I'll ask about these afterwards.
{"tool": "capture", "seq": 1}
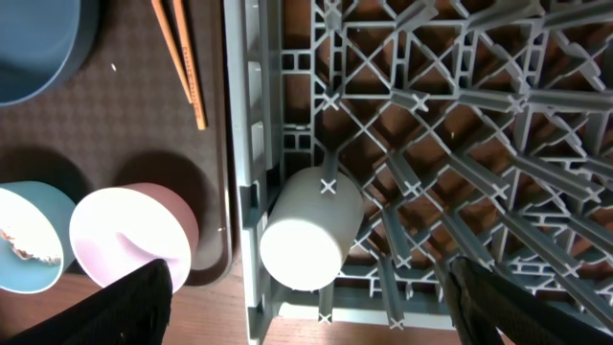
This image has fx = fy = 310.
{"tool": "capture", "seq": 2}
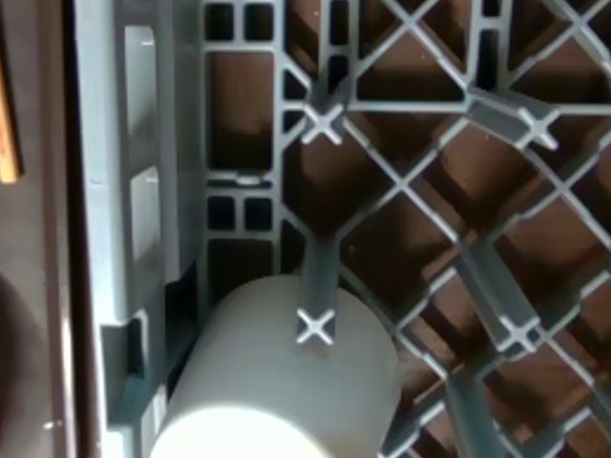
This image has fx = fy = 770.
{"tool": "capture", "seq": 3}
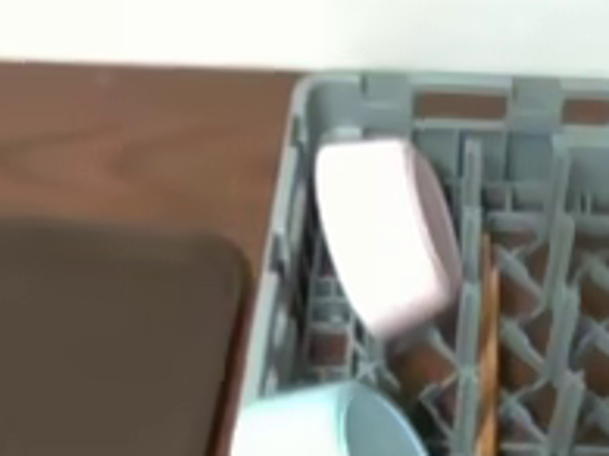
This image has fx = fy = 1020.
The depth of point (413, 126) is 0.66 m.
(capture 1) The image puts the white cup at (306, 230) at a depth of 0.21 m.
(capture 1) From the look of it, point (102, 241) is 0.31 m from the camera.
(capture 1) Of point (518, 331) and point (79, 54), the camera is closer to point (518, 331).
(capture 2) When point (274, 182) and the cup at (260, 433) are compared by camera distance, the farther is point (274, 182).
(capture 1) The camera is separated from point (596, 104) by 0.19 m.
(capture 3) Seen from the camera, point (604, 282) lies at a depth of 0.63 m.
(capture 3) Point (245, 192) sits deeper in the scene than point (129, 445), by 0.13 m.
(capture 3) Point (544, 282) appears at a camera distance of 0.64 m.
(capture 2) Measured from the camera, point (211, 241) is 0.29 m away.
